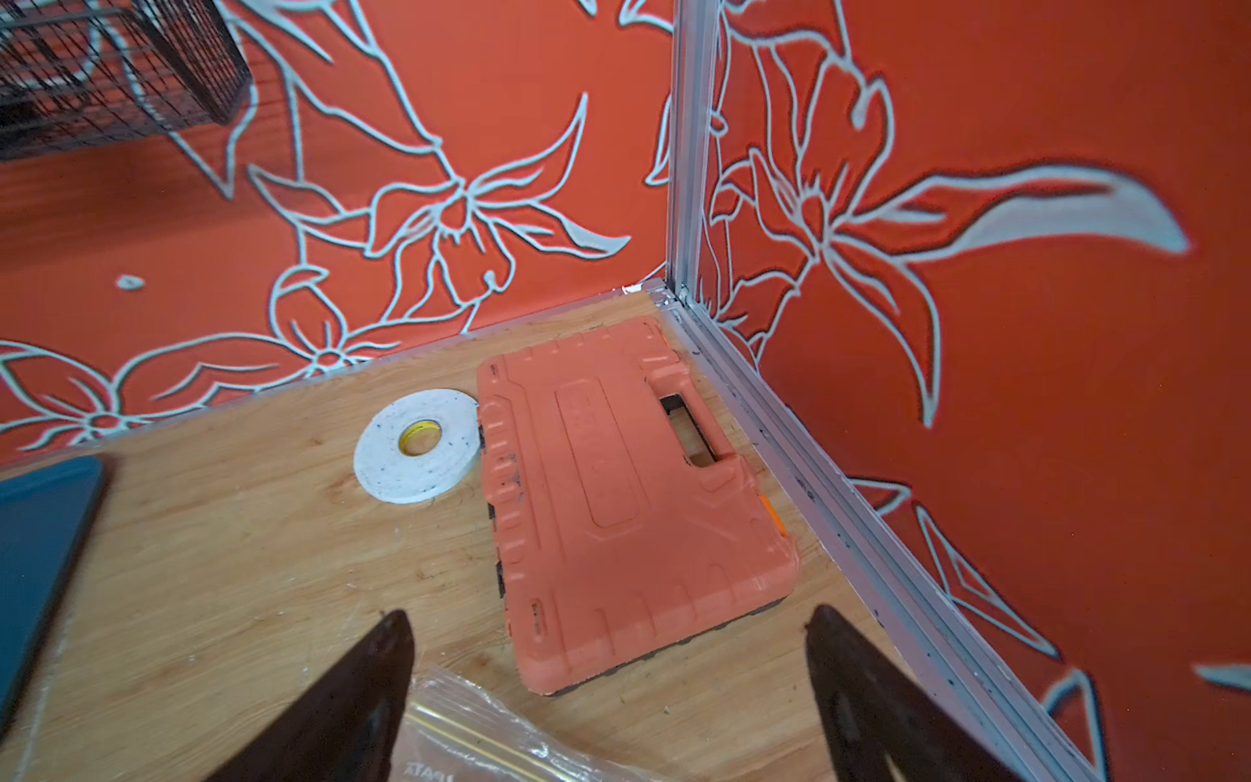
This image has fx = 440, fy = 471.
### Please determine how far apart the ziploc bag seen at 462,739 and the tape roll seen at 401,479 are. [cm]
20.3 centimeters

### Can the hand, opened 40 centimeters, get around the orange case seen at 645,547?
yes

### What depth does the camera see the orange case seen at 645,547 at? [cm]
29.1 centimeters

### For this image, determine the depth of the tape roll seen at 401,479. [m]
0.398 meters

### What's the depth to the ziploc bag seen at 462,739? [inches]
10.8 inches

